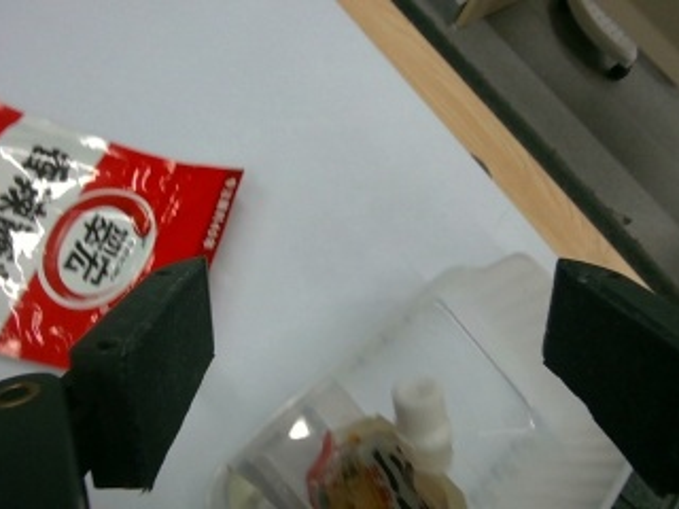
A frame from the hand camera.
Prompt: If a push sent the packet at (41, 215) sliding toward the white cap at (419, 401), which direction would it head from the camera's viewpoint, left or right?
[1] left
[2] right
Response: 2

Prompt: An arrow drawn on the photo from the packet at (41, 215) to the white cap at (419, 401) points which way horizontally, left or right?
[1] right
[2] left
Response: 1

Prompt: When handing tools across in bottom-to-top image order, which of the packet at (41, 215) or the white cap at (419, 401) passes over last?
[1] the packet
[2] the white cap
Response: 1

Prompt: Does the white cap at (419, 401) fall short of being as far from the camera as the packet at (41, 215)?
[1] no
[2] yes
Response: 2

